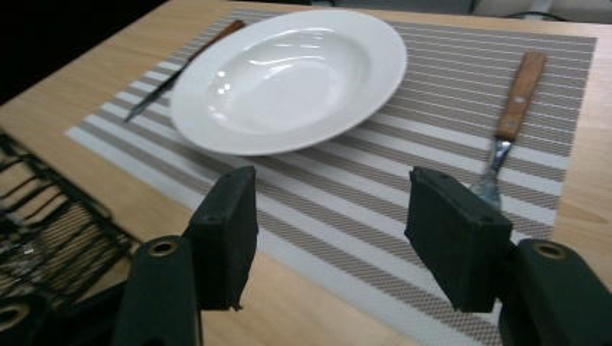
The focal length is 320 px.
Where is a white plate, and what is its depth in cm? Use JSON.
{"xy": [289, 71], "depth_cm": 32.3}
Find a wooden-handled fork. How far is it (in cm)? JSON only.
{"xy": [517, 101], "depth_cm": 22.8}
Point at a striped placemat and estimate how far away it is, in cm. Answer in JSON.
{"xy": [433, 58], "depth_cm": 29.5}
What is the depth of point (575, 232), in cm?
17.1
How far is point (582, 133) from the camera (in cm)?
20.9
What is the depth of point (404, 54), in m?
0.25
